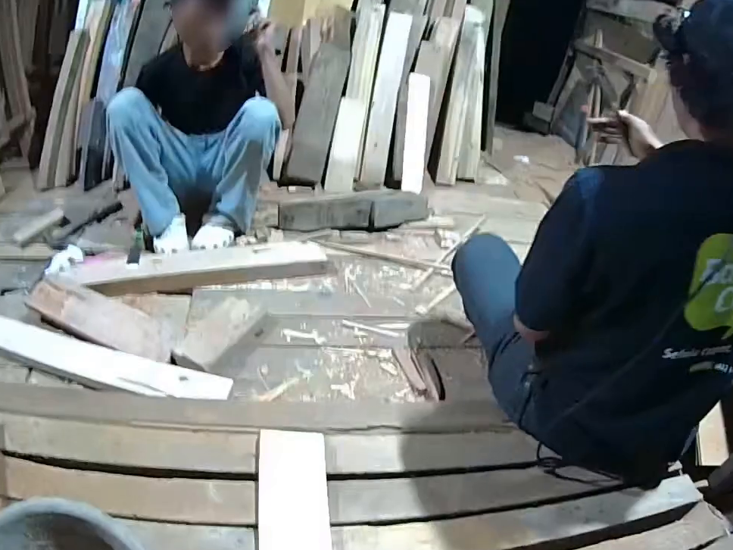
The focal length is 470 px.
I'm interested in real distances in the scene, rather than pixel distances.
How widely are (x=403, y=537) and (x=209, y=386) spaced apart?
0.462 m

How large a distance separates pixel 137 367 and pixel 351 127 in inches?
47.34

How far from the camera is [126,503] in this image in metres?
0.578

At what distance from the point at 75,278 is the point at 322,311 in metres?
0.682

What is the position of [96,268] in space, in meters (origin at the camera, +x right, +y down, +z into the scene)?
(-0.741, -0.035, 1.116)

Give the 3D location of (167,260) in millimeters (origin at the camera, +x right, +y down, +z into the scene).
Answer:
(-540, -49, 1177)

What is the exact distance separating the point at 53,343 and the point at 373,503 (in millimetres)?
795

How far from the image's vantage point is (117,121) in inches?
40.40

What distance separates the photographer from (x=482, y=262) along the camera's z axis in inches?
36.69

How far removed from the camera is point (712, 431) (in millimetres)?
834

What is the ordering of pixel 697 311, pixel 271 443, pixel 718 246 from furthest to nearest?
pixel 271 443 → pixel 697 311 → pixel 718 246

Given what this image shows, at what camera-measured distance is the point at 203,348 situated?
96.0 centimetres

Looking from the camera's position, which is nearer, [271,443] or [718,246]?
[718,246]

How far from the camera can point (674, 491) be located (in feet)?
2.397

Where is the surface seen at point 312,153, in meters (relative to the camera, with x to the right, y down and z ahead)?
(-0.209, -0.453, 1.706)

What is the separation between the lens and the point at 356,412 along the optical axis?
2.654 ft

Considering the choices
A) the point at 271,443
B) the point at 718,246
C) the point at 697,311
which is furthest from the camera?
the point at 271,443

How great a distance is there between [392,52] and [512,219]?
829mm

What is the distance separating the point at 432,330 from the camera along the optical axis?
1189mm

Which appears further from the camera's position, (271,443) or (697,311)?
(271,443)

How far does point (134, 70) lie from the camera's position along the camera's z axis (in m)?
1.509

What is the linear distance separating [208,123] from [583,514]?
1.551 metres
